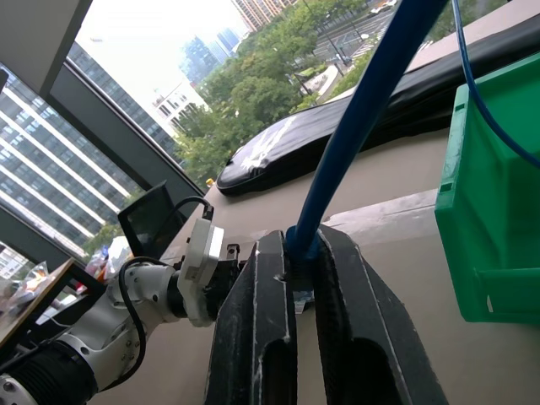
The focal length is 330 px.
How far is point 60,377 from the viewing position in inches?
10.27

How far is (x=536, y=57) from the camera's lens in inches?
9.77

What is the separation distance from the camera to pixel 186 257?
0.283 meters

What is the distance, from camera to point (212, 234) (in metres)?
0.296

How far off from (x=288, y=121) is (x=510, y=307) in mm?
593

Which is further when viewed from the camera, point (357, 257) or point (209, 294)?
point (209, 294)

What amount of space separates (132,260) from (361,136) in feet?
1.121

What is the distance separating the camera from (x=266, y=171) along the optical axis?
596 millimetres

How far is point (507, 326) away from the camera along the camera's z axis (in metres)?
0.190

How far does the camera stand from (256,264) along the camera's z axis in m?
0.075

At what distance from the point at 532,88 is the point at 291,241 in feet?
0.920

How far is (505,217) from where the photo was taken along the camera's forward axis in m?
0.244

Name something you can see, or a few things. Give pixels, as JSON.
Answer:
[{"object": "blue cable", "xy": [355, 127]}]

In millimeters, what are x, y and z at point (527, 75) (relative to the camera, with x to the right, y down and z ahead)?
(201, -97, 252)

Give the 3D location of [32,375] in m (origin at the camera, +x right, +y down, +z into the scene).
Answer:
(-0.179, 0.133, 0.253)

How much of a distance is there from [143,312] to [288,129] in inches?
18.31

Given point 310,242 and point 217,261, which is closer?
point 310,242

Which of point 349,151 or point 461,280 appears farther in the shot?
point 461,280
